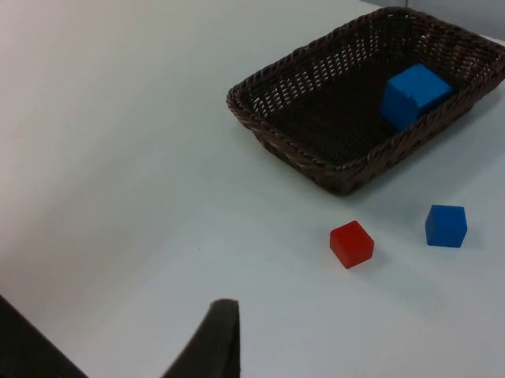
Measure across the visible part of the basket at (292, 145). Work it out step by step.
Actual span ≈ 27.4 cm
Opposite edges: (272, 152), (466, 30)
Apparent span = √((466 − 272)² + (152 − 30)²) = 229 px
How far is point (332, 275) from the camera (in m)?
0.449
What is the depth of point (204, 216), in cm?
50.5
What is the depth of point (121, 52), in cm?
72.4
